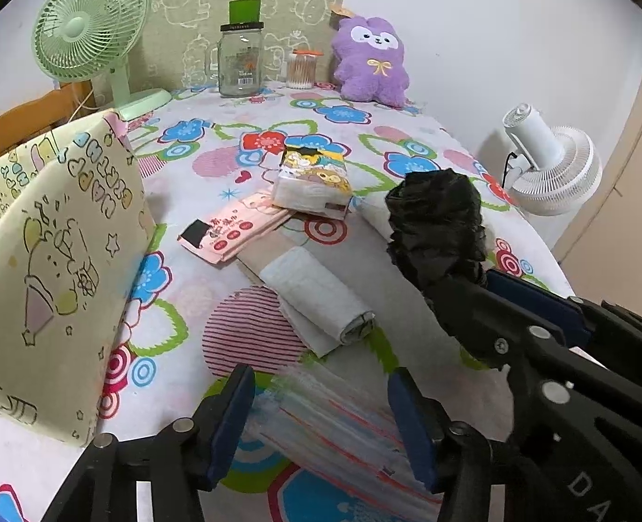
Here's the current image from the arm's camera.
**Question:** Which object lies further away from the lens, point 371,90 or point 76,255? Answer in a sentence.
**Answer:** Of point 371,90 and point 76,255, the more distant from the viewpoint is point 371,90.

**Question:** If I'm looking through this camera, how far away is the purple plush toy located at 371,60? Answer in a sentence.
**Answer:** The depth of the purple plush toy located at 371,60 is 16.1 in.

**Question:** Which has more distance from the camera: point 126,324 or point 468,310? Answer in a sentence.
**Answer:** Checking point 468,310 against point 126,324, the farther from the camera turns out to be point 126,324.

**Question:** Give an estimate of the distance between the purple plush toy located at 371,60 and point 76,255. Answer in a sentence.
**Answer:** Measured point to point, the purple plush toy located at 371,60 and point 76,255 are 20.0 in apart.

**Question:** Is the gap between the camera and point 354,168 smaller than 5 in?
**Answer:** No

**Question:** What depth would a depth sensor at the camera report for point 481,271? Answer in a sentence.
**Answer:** From the viewpoint of this photo, point 481,271 is 4.4 in away.

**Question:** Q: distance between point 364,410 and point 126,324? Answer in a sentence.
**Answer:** distance from point 364,410 to point 126,324 is roughly 5.4 in

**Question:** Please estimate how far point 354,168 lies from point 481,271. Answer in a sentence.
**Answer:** Measured in 3D, the distance from point 354,168 to point 481,271 is 7.2 in.

